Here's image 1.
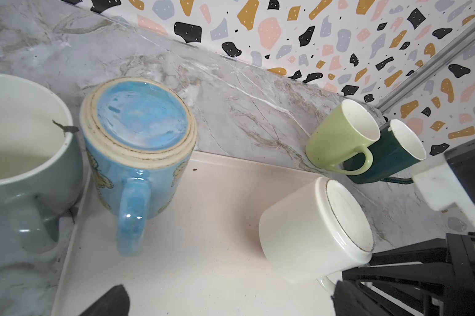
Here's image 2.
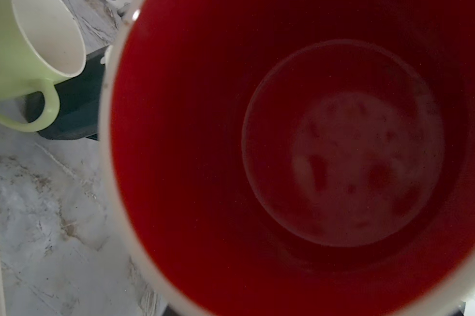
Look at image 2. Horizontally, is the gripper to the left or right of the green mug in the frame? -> Right
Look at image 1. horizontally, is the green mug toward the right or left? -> Right
